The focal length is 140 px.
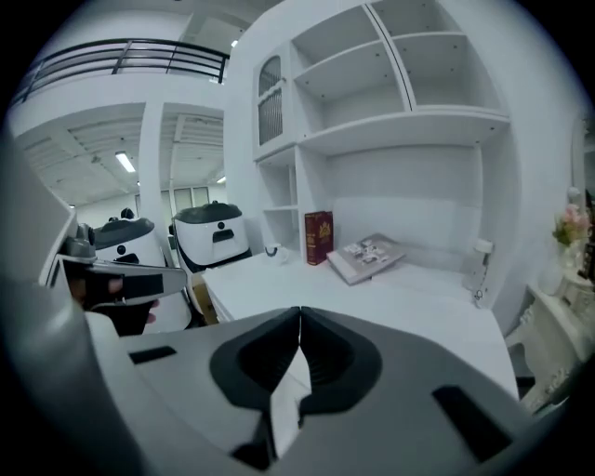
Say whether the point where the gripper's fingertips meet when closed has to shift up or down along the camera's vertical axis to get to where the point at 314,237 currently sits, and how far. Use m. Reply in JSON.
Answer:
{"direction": "up", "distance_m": 0.058}

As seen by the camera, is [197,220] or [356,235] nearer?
[356,235]

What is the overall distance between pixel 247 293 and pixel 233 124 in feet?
5.886

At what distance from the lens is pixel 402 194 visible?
503 millimetres

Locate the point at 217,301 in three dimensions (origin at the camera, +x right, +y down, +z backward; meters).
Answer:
(-0.322, 0.239, -0.461)

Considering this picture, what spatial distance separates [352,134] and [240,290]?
66.7cm

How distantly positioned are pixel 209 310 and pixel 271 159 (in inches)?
35.21

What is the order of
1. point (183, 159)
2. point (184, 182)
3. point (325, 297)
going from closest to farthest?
point (325, 297)
point (183, 159)
point (184, 182)

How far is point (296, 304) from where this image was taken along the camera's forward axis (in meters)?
0.376

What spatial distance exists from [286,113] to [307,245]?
0.573 meters

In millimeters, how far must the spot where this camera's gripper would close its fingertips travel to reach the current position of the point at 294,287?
371

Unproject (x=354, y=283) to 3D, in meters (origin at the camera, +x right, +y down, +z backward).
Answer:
(0.178, 0.149, -0.444)

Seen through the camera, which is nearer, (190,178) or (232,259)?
(232,259)

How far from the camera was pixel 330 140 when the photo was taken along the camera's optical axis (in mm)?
469

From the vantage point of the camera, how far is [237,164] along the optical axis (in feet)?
4.375

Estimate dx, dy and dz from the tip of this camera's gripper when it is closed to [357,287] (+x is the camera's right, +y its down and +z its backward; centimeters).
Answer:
(18.9, 10.7, -32.2)

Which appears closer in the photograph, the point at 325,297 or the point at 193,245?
the point at 325,297

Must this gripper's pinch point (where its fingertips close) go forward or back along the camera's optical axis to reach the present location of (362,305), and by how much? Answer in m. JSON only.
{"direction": "forward", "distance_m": 0.243}

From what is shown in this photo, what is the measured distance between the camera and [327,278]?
0.503 meters

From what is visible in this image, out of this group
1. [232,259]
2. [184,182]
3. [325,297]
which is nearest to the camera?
[325,297]

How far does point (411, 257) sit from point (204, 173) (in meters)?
6.074

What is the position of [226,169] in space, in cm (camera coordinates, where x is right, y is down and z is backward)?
(-95.4, -87.7, -154.8)

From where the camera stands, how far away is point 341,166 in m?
0.646

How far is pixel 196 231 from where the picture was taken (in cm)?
82.8

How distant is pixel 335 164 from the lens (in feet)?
2.177

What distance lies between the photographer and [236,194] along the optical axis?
1479mm

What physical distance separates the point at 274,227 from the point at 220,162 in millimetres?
4604
